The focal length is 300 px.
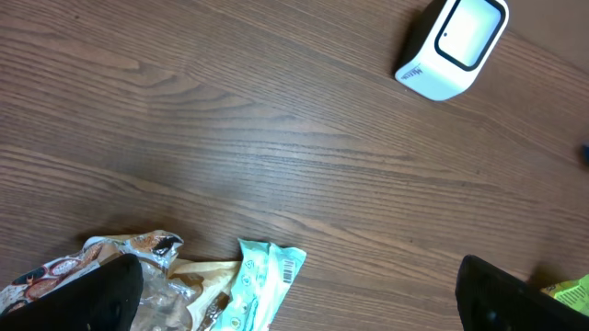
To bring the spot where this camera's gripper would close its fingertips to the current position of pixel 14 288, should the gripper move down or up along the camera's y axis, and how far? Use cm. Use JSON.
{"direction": "down", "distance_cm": 6.2}

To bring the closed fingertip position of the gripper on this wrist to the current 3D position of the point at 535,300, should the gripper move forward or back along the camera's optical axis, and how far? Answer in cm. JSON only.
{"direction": "back", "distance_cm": 3.2}

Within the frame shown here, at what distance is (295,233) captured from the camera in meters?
0.378

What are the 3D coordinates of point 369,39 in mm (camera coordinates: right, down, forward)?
(101, -177, 413)

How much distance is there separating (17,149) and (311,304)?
1.201 ft

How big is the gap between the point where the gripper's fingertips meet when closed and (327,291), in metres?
0.324

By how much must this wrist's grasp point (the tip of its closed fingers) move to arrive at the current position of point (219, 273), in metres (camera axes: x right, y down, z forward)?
(-0.085, 0.085, 0.236)

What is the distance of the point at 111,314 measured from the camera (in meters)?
0.076

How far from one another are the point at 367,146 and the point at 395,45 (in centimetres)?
15.3

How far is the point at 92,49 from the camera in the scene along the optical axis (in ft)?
1.035

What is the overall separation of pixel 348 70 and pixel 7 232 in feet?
1.376

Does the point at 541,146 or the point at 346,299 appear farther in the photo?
the point at 541,146

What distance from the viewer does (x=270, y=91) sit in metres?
0.371

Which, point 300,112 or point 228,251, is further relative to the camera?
point 300,112

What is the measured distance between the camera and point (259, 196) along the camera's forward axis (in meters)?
0.365

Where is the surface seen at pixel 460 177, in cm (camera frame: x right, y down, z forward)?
(25.1, 1.8, 45.6)

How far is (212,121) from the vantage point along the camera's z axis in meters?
0.350

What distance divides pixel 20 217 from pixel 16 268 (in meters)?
0.051

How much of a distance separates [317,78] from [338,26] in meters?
0.080

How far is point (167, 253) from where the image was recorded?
27.7cm

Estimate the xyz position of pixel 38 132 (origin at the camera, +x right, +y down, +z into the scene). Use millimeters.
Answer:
(-263, -34, 300)

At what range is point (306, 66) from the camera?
1.264 ft

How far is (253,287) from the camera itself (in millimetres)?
316

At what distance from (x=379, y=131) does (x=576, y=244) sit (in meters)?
0.443

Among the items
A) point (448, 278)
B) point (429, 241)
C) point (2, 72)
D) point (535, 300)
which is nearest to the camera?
point (535, 300)

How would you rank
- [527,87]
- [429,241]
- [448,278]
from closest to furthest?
[448,278], [429,241], [527,87]

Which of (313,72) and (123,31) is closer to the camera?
(123,31)
